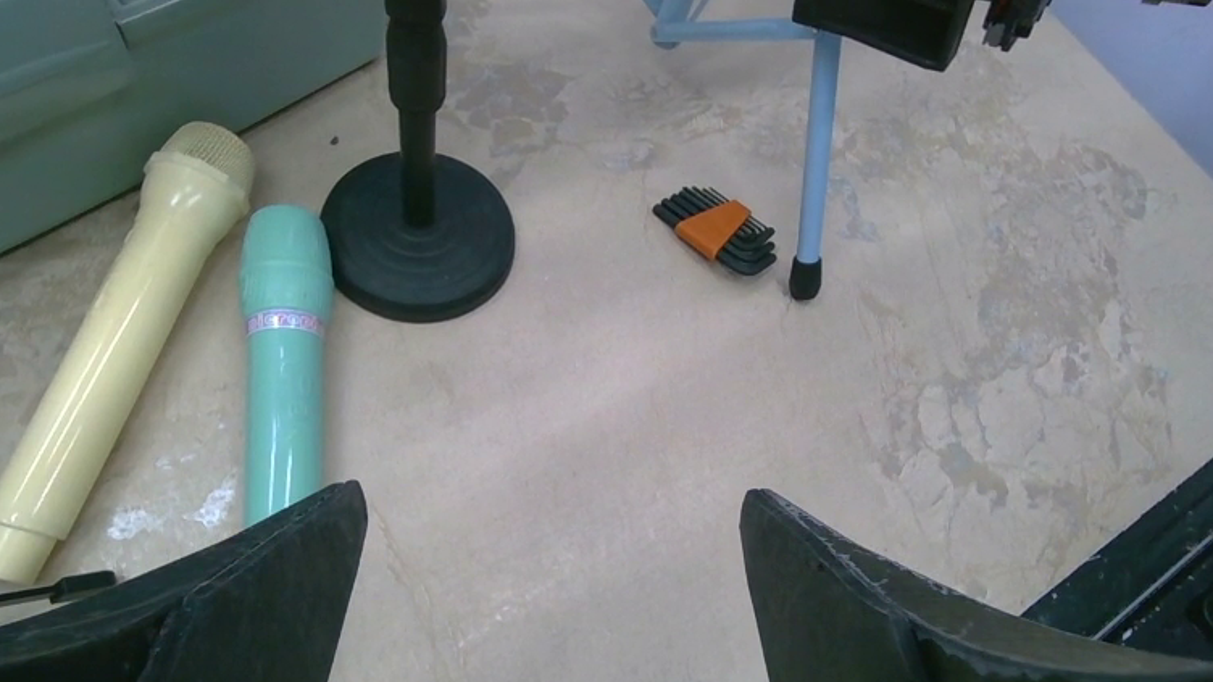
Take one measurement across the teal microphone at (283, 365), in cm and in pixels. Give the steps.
Actual size: about 3.2 cm
Edge pixels: (249, 366), (321, 364)
Apparent size = sqrt((321 - 249)^2 + (366 - 364)^2) = 72 px
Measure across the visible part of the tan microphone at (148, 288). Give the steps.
Actual size: about 23.0 cm
Edge pixels: (10, 581), (224, 129)
Apparent size = sqrt((224 - 10)^2 + (581 - 129)^2) = 500 px
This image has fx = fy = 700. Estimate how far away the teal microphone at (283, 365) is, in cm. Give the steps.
Distance = focal length * actual size / apparent size = 700 * 3.2 / 72 = 31.1 cm
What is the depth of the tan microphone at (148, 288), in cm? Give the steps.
Distance = focal length * actual size / apparent size = 700 * 23.0 / 500 = 32.2 cm
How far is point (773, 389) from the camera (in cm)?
41.3
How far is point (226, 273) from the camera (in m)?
0.371
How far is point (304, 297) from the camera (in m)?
0.337
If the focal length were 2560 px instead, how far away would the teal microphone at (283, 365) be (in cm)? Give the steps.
Distance = focal length * actual size / apparent size = 2560 * 3.2 / 72 = 113.8 cm
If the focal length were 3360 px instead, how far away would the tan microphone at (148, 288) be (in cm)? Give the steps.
Distance = focal length * actual size / apparent size = 3360 * 23.0 / 500 = 154.6 cm
